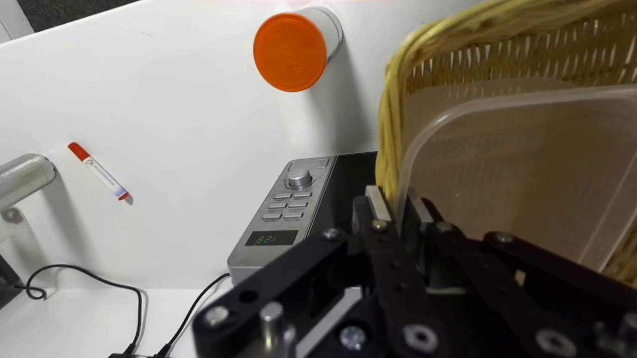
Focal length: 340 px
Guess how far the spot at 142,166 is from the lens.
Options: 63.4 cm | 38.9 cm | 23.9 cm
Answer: 63.4 cm
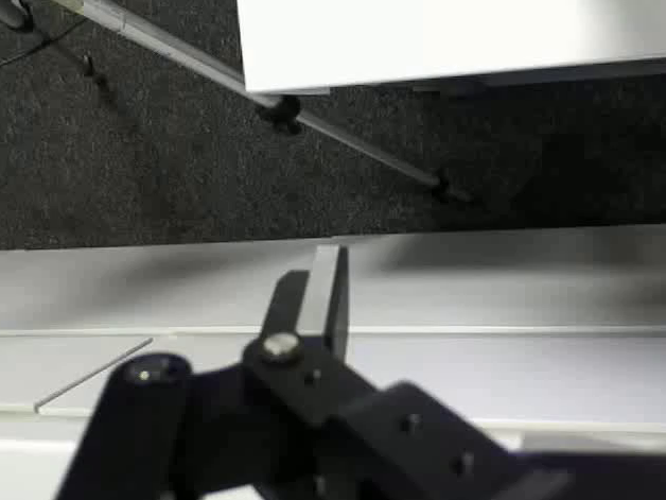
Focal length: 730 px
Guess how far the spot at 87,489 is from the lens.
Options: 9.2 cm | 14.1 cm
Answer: 9.2 cm
